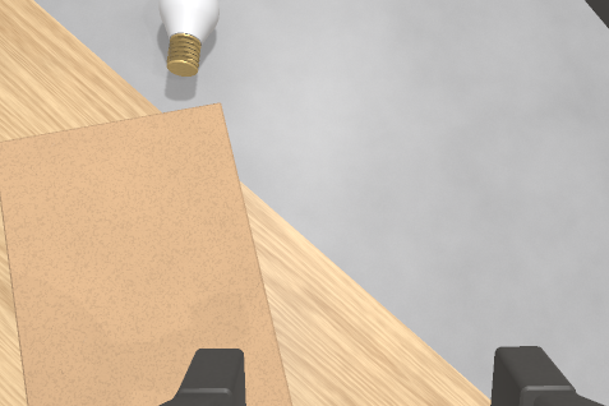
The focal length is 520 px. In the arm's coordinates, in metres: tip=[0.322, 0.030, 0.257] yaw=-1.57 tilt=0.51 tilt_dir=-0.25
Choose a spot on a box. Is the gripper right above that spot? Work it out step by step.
Box: pixel (135, 277)
Where the gripper would land: (297, 356)
Gap right in the picture ≈ -0.070 m
Gap up in the picture ≈ 0.033 m
Picture right, in the arm's axes = (cos(yaw), sin(yaw)) = (cos(-1.57), sin(-1.57)) = (0.001, -1.000)
Picture up, in the arm's axes = (-sin(yaw), cos(yaw)) = (1.000, 0.001)
Move = gap right * picture right + gap up * picture up = -0.070 * (0.001, -1.000) + 0.033 * (1.000, 0.001) = (0.033, 0.070) m
Target = tip + move = (0.322, 0.030) + (0.033, 0.070) = (0.355, 0.100) m
Distance to move = sqrt(0.033^2 + 0.070^2) = 0.077 m
Lined up (within 0.02 m)? 0.077 >= 0.02, so no
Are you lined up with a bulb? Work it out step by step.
Bulb: pixel (188, 22)
Where the gripper would land: (297, 356)
Gap right in the picture ≈ -0.061 m
Gap up in the picture ≈ 0.171 m
Picture right, in the arm's axes = (cos(yaw), sin(yaw)) = (cos(-1.57), sin(-1.57)) = (0.001, -1.000)
Picture up, in the arm's axes = (-sin(yaw), cos(yaw)) = (1.000, 0.001)
Move = gap right * picture right + gap up * picture up = -0.061 * (0.001, -1.000) + 0.171 * (1.000, 0.001) = (0.171, 0.061) m
Target = tip + move = (0.322, 0.030) + (0.171, 0.061) = (0.493, 0.091) m
Distance to move = sqrt(0.171^2 + 0.061^2) = 0.182 m
Lined up (within 0.02 m)? 0.182 >= 0.02, so no
